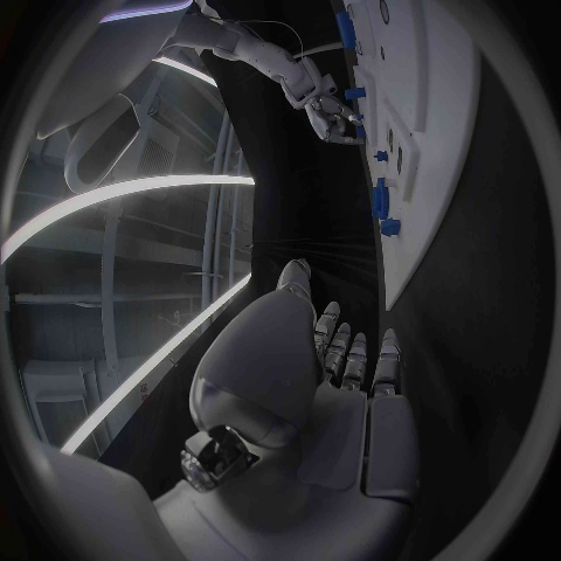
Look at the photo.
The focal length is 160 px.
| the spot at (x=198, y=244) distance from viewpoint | 7.5 ft |
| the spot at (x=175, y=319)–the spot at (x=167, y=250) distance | 2.6 ft |
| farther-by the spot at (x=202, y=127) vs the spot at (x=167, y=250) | 1.7 ft |
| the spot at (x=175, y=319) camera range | 6.5 ft |
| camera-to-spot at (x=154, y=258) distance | 5.3 ft |
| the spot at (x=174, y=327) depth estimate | 6.4 ft |
